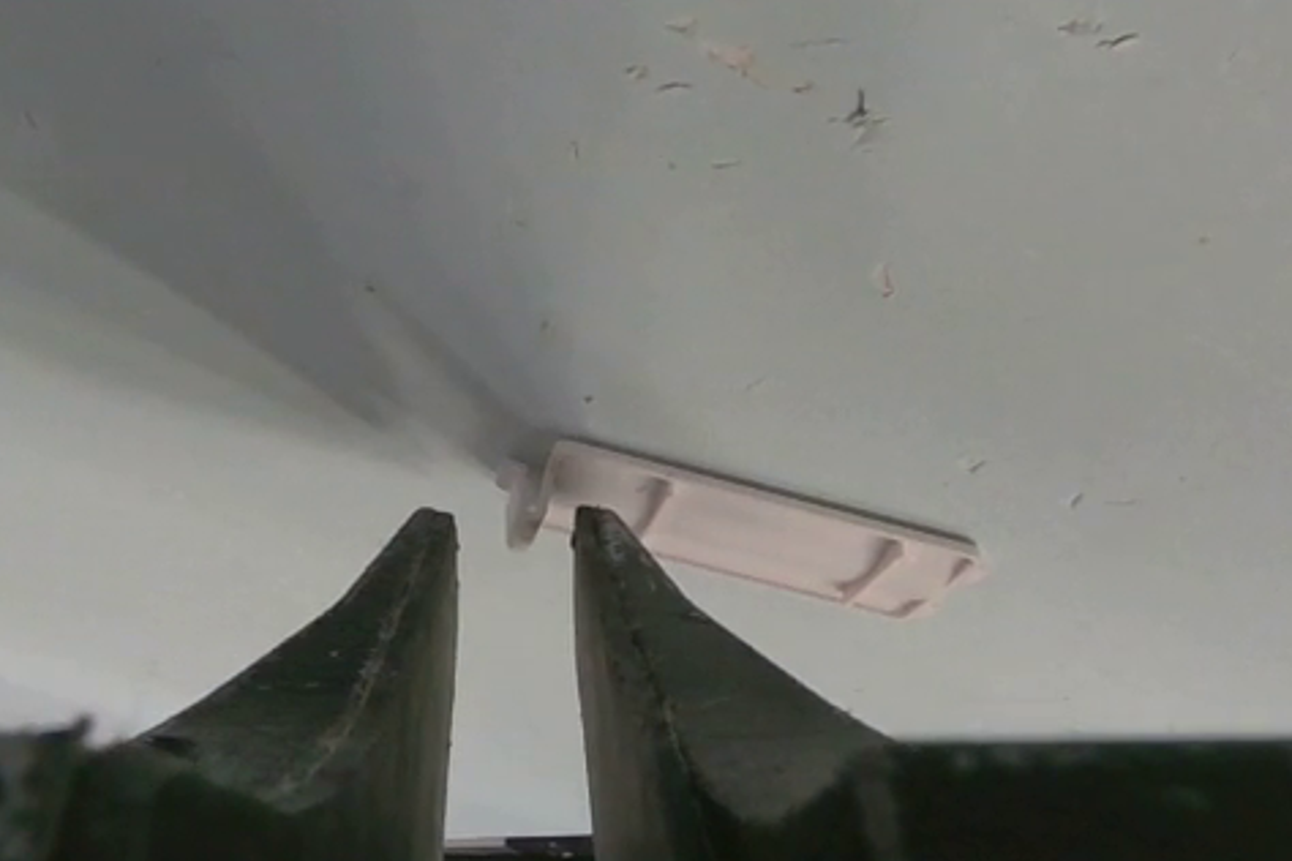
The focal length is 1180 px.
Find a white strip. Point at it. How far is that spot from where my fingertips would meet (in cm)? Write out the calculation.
Where the fingertips would meet: at (518, 535), depth ≈ 14.9 cm
White strip: at (748, 527), depth ≈ 15.1 cm
Forward = object depth - fingertip depth = 15.1 - 14.9 = 0.2 cm
Right of the fingertips ≈ 3.0 cm
Down from the fingertips ≈ -0.1 cm
Straight-line distance = √(forward² + right² + down²) = √(0.2² + 3.0² + (-0.1)²) = 3.0 cm
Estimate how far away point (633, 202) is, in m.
0.11
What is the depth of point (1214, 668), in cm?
16.0
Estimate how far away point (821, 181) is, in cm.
10.0
